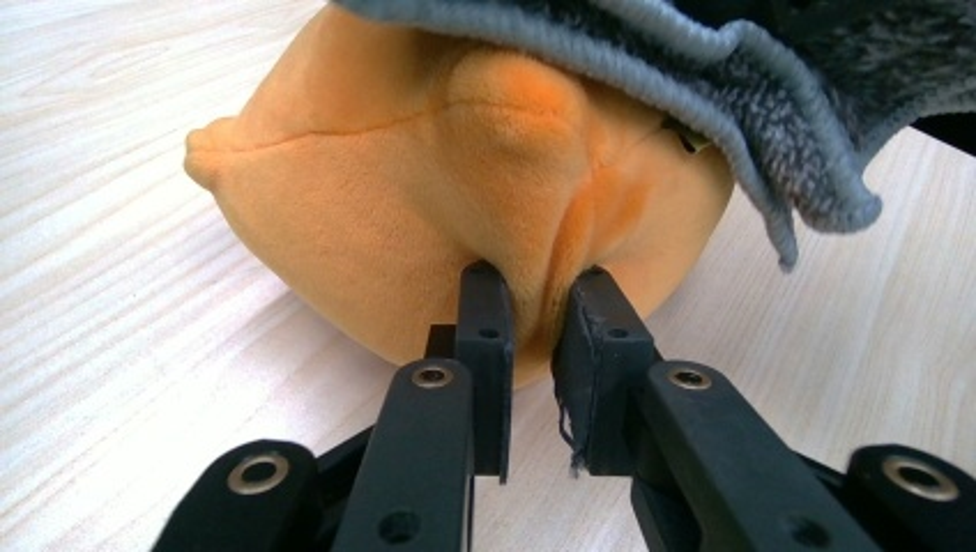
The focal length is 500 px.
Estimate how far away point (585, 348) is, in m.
0.08
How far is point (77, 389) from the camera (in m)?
0.14
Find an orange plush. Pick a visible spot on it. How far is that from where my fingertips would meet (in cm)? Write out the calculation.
Where the fingertips would meet: pixel (530, 309), depth ≈ 11.4 cm
Orange plush: pixel (417, 155), depth ≈ 10.4 cm
Forward = object depth − fingertip depth = 10.4 − 11.4 = -1.0 cm
Right of the fingertips ≈ -2.4 cm
Down from the fingertips ≈ -3.3 cm
Distance = √(forward² + right² + down²) = √((-1.0)² + (-2.4)² + (-3.3)²) = 4.2 cm
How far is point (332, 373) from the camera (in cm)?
15.5
